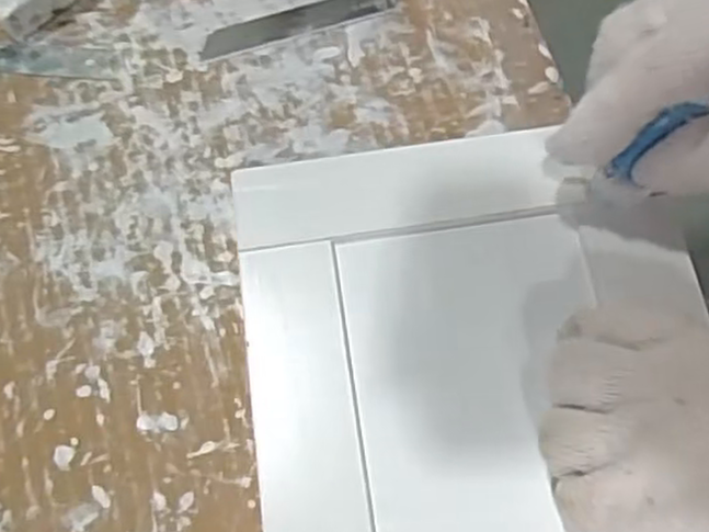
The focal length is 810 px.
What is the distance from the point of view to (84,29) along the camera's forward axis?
0.40 meters

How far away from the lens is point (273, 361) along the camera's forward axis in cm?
31.2

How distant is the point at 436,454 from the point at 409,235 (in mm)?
91

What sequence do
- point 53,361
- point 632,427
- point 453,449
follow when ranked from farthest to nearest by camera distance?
point 53,361 > point 453,449 > point 632,427

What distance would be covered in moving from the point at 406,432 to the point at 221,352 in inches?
3.24

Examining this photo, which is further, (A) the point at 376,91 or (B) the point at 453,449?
(A) the point at 376,91

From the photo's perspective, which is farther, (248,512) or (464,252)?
(464,252)

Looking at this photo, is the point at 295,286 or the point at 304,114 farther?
the point at 304,114

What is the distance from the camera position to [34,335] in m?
0.34

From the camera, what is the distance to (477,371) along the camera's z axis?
309mm

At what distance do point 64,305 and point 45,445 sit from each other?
59mm

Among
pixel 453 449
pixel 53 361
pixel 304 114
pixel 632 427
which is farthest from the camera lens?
pixel 304 114

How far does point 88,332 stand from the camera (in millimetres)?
335

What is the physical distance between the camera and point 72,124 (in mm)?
380

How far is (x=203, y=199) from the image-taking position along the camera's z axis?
1.174 feet

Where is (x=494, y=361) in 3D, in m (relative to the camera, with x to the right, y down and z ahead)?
(0.054, 0.037, 0.310)

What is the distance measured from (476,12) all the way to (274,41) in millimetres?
98

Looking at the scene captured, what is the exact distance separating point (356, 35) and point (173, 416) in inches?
7.76

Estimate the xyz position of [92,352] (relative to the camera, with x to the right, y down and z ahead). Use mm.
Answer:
(-105, 35, 331)

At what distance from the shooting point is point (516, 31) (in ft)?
1.29

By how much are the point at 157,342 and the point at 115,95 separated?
126 millimetres

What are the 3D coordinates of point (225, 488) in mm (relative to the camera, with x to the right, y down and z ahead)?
(-49, 84, 304)

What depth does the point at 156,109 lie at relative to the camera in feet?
1.25
